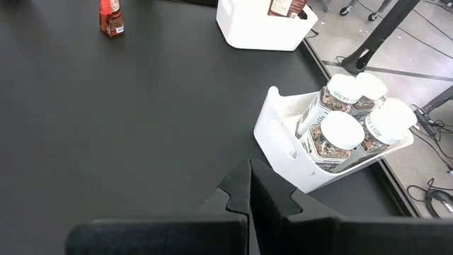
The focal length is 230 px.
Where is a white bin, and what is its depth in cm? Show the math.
Pixel: (257, 31)
Opposite edges: (218, 22), (311, 27)
Apparent span = sqrt((311 - 218)**2 + (27 - 22)**2) = 93 px
Actual span ~ 20.3 cm
Distance = focal length * actual span / apparent span = 230 * 20.3 / 93 = 50.2 cm
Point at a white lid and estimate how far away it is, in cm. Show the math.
Pixel: (342, 129)
Opposite edges: (327, 115), (356, 144)
Apparent span = sqrt((356 - 327)**2 + (144 - 115)**2) = 41 px
Actual span ~ 4.3 cm
Distance = focal length * actual span / apparent span = 230 * 4.3 / 41 = 24.1 cm
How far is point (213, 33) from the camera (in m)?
0.498
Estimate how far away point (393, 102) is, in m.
0.302
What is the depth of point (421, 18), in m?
3.571
